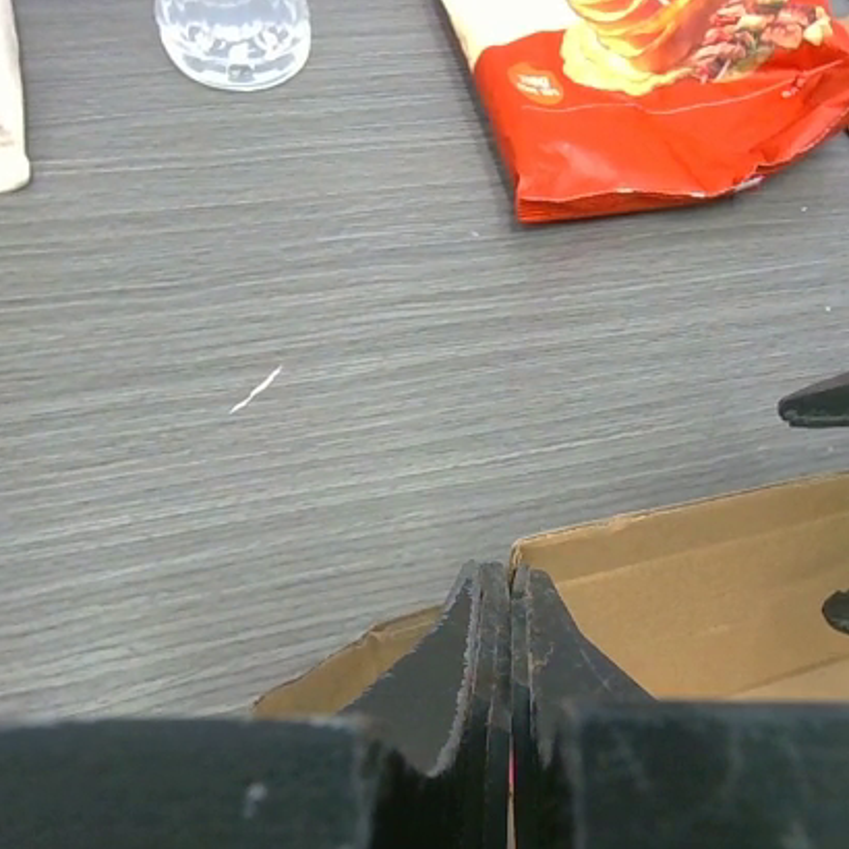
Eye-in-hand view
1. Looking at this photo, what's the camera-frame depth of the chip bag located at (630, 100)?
Approx. 36.4 cm.
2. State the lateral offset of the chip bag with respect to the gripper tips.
Right by 5.2 cm.
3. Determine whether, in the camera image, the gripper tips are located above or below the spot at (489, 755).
Above.
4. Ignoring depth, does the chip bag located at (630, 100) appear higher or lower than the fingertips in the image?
Higher.
